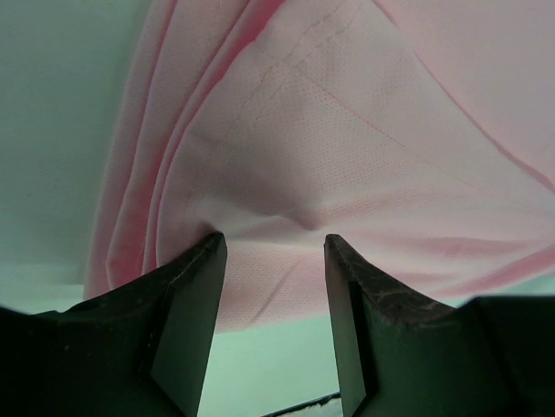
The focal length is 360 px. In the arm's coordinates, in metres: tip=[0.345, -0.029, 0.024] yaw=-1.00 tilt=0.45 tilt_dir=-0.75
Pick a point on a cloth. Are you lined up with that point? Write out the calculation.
Cloth: pixel (398, 115)
Going straight down, the gripper lands at: (263, 224)
Offset right in the picture ≈ 0.062 m
Offset up in the picture ≈ 0.039 m
Picture right, in the arm's axes = (cos(yaw), sin(yaw)) = (cos(-1.00), sin(-1.00)) = (0.540, -0.841)
Picture up, in the arm's axes = (-sin(yaw), cos(yaw)) = (0.841, 0.540)
Move = offset right * picture right + offset up * picture up = 0.062 * (0.540, -0.841) + 0.039 * (0.841, 0.540) = (0.066, -0.031) m
Goal = tip + move = (0.345, -0.029) + (0.066, -0.031) = (0.411, -0.060) m
Distance to move = sqrt(0.066^2 + (-0.031)^2) = 0.073 m
Lined up (within 0.02 m)? 0.073 >= 0.02, so no
